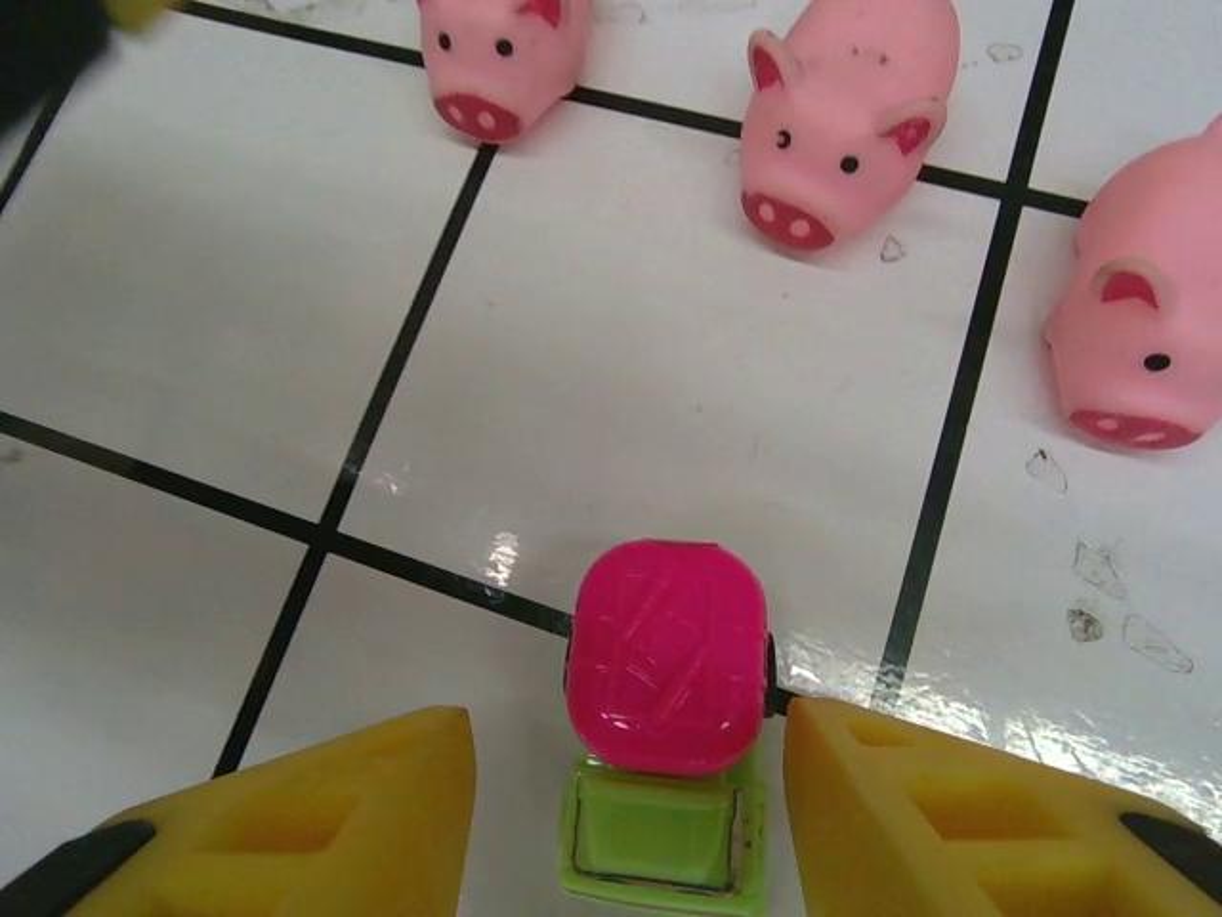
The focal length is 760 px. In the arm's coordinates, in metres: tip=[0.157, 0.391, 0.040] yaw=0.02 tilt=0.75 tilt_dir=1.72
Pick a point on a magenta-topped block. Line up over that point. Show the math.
Magenta-topped block: at (669, 660)
Where the gripper would land: (627, 744)
Offset right in the picture: about 0.006 m
Offset up in the picture: about 0.010 m
Picture right, in the arm's axes = (cos(yaw), sin(yaw)) = (cos(0.02), sin(0.02)) = (1.000, 0.020)
Picture up, in the arm's axes = (-sin(yaw), cos(yaw)) = (-0.020, 1.000)
Move = offset right * picture right + offset up * picture up = 0.006 * (1.000, 0.020) + 0.010 * (-0.020, 1.000) = (0.006, 0.010) m
Goal = tip + move = (0.157, 0.391) + (0.006, 0.010) = (0.163, 0.401) m
Distance to move = sqrt(0.006^2 + 0.010^2) = 0.012 m
Lined up already (within 0.02 m)? 0.012 < 0.02, so yes
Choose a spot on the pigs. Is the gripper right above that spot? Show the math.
Pigs: at (850, 115)
Where the gripper would land: (627, 744)
Offset right in the picture: about 0.037 m
Offset up in the picture: about 0.092 m
Picture right, in the arm's axes = (cos(yaw), sin(yaw)) = (cos(0.02), sin(0.02)) = (1.000, 0.020)
Picture up, in the arm's axes = (-sin(yaw), cos(yaw)) = (-0.020, 1.000)
Move = offset right * picture right + offset up * picture up = 0.037 * (1.000, 0.020) + 0.092 * (-0.020, 1.000) = (0.035, 0.093) m
Goal = tip + move = (0.157, 0.391) + (0.035, 0.093) = (0.192, 0.484) m
Distance to move = sqrt(0.035^2 + 0.093^2) = 0.099 m
Lined up (within 0.02 m)? 0.099 >= 0.02, so no
